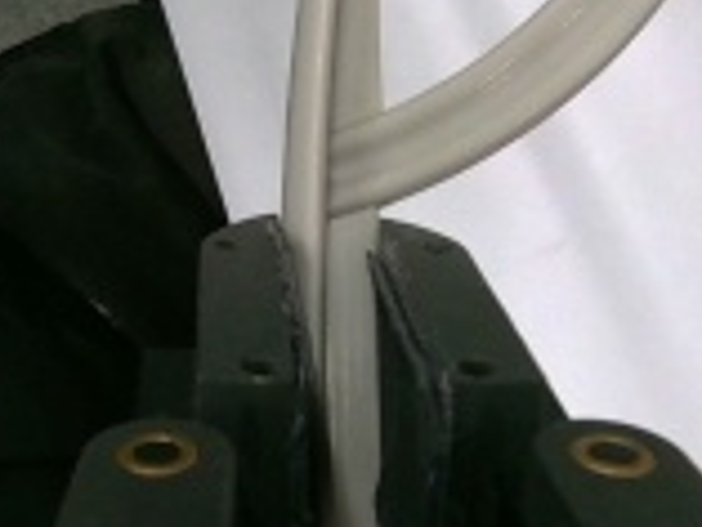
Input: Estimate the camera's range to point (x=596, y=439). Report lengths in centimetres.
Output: Around 7.5 cm
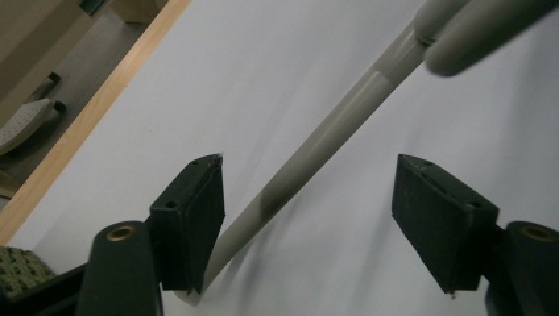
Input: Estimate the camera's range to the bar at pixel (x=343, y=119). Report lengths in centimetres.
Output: Around 9.8 cm
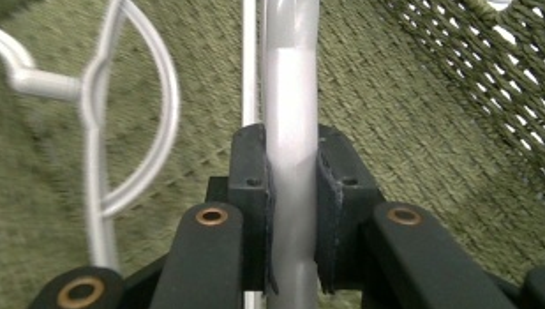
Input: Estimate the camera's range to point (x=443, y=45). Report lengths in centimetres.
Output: Around 23.5 cm
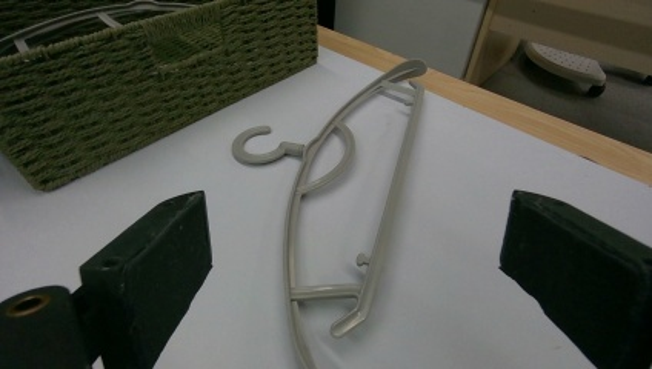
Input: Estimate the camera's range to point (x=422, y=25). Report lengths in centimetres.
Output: Around 144.3 cm
